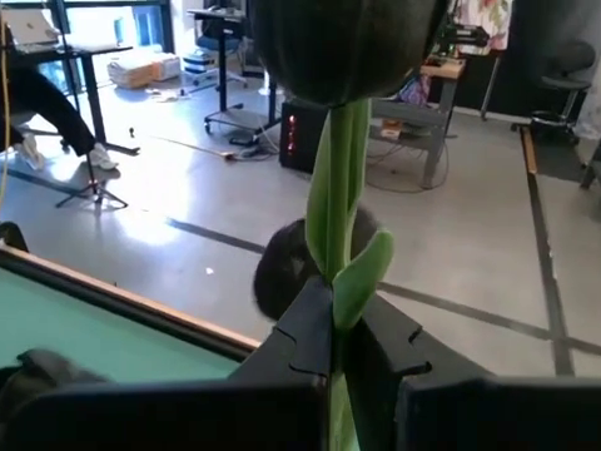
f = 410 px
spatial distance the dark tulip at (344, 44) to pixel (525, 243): 9 feet
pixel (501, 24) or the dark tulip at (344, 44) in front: the dark tulip at (344, 44)
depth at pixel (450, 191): 10 feet
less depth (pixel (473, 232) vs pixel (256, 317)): pixel (256, 317)
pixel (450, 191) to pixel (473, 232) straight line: 2 feet
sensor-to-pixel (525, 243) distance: 8 feet
